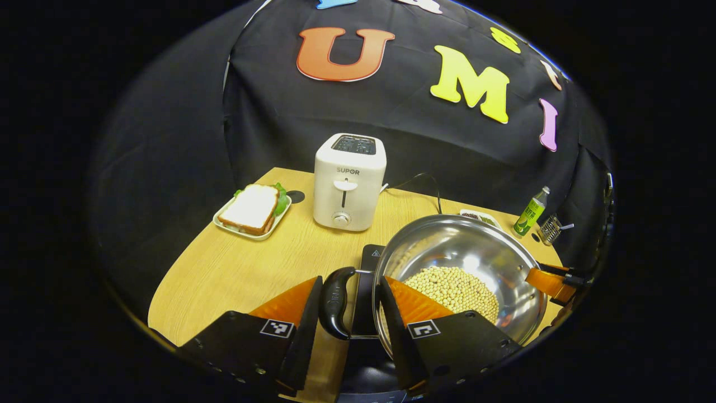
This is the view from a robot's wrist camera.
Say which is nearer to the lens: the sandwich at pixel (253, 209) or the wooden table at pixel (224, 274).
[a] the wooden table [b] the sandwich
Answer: a
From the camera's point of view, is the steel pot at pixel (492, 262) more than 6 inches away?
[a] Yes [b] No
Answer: a
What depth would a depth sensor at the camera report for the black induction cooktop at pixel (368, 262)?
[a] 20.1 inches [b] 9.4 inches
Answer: b
